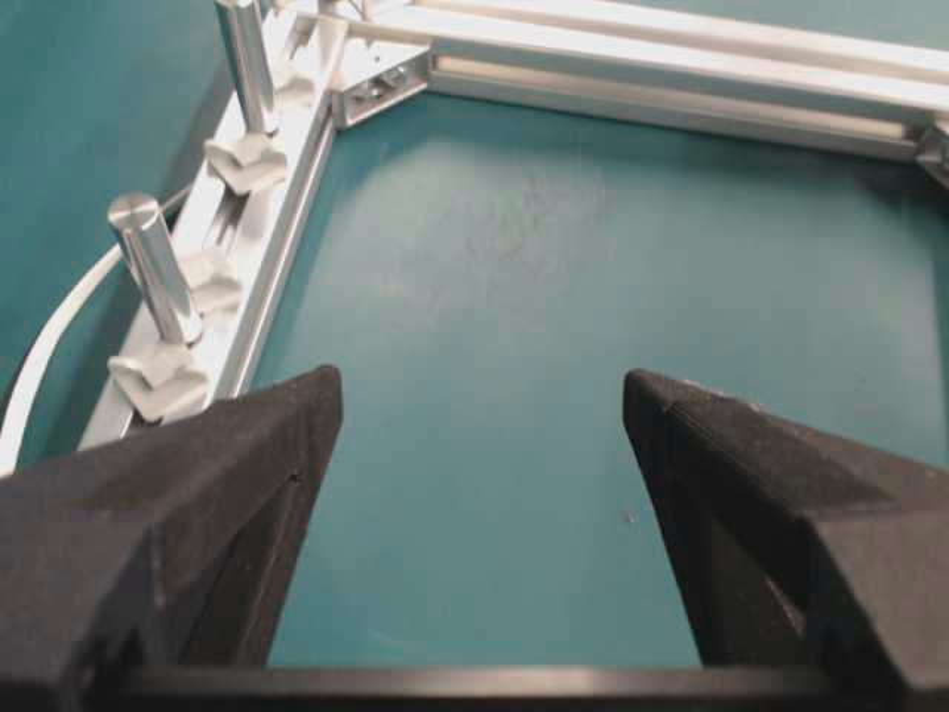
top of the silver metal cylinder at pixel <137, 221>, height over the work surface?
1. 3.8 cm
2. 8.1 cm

2.

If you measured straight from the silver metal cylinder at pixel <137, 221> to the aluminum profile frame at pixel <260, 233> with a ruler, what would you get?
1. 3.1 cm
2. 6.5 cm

2.

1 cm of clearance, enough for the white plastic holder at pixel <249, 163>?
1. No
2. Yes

1.

